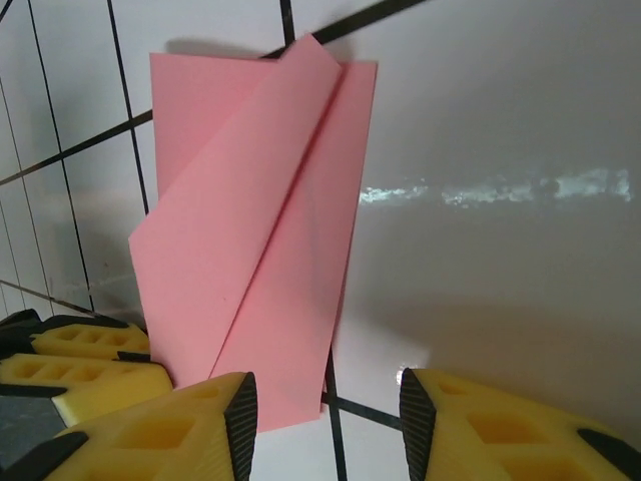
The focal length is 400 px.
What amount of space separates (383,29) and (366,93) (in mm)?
14

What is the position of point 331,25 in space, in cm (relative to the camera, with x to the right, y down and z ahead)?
(0.3, -5.3, 9.5)

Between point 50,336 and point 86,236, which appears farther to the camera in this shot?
point 86,236

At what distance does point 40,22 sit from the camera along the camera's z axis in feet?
0.715

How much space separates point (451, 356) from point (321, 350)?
41mm

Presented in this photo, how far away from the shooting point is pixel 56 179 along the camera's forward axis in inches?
9.92

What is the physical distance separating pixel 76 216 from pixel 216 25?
17.3 cm

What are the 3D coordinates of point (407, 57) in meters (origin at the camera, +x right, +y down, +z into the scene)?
(0.019, -0.040, 0.084)

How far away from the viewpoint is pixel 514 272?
7.8 cm

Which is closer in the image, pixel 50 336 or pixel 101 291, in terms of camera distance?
pixel 50 336

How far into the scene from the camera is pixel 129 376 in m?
0.157

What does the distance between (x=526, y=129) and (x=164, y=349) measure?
0.504 ft

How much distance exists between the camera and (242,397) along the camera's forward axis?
8.6cm

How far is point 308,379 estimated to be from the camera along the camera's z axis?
0.123 m

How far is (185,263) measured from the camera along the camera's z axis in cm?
14.4

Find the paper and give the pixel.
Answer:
[261, 230]

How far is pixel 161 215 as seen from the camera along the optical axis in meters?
0.145

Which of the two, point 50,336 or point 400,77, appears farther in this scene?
point 50,336
